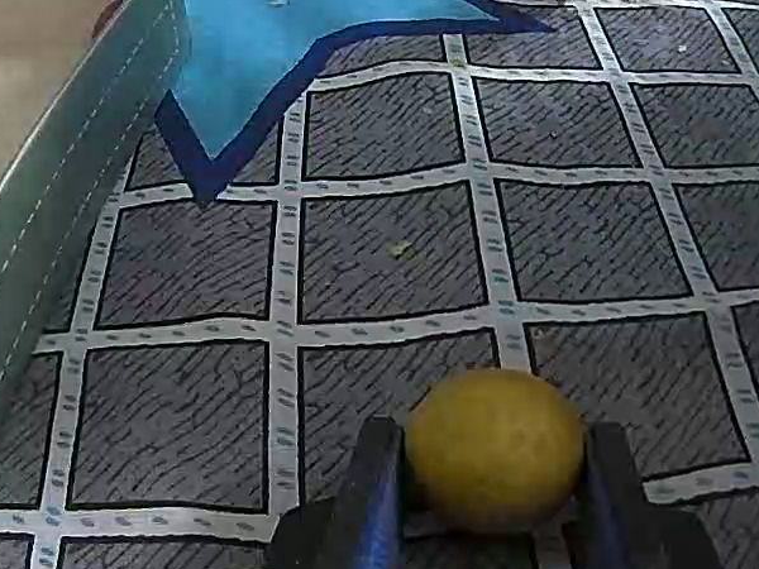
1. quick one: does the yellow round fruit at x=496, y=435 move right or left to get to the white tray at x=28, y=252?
left
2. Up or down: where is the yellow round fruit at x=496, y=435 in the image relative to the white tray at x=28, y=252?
down
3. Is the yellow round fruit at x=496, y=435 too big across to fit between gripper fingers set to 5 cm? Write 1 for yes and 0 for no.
0
